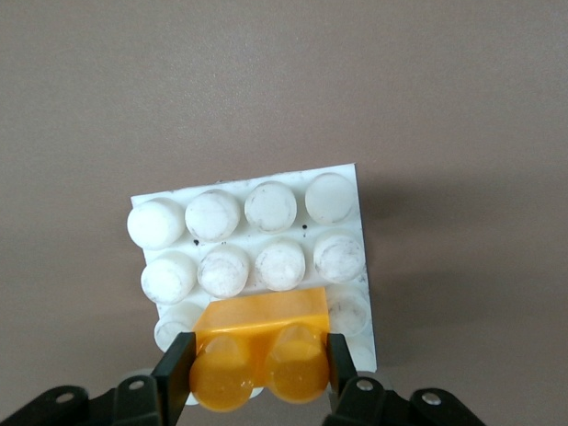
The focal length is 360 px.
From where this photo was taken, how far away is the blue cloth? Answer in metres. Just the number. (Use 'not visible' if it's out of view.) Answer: not visible
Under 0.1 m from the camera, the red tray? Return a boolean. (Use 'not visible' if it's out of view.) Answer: not visible
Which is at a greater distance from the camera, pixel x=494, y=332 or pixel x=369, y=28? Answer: pixel x=494, y=332
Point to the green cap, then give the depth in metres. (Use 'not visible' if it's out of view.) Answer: not visible
